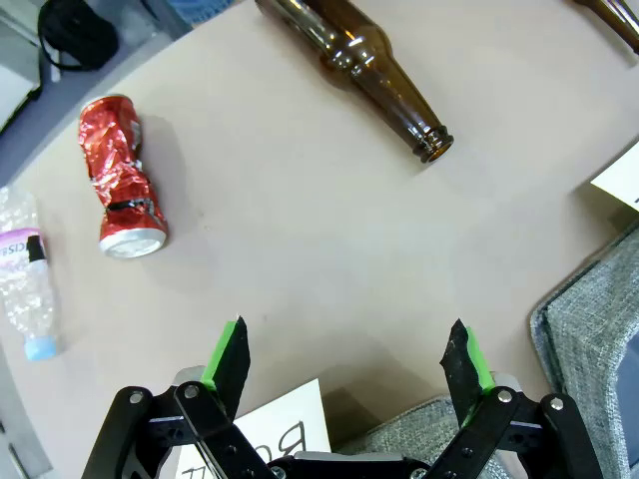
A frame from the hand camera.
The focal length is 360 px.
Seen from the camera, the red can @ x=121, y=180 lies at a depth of 23.2cm.
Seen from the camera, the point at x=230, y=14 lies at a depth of 26.6cm.
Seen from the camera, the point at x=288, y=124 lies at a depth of 25.2cm.
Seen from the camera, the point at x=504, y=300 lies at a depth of 21.9cm.
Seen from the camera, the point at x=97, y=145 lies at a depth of 23.2cm.
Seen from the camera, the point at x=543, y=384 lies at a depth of 20.9cm.
